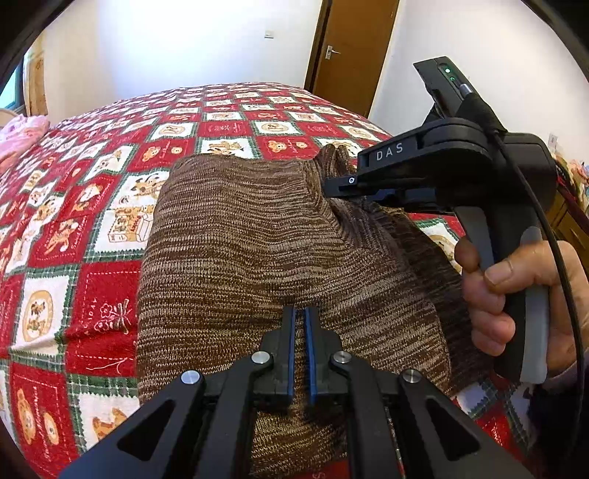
(1) How do the brown knit sweater at [239, 240] and the spot at [409, 240] compare, which is closer to the camera?
Solution: the brown knit sweater at [239, 240]
(2) closer to camera: the spot at [208, 350] or the spot at [371, 387]?
Solution: the spot at [371, 387]
(3) Using depth, how far is the brown knit sweater at [239, 240] from the spot at [491, 265]? Roughly is fine.
Solution: approximately 14 cm
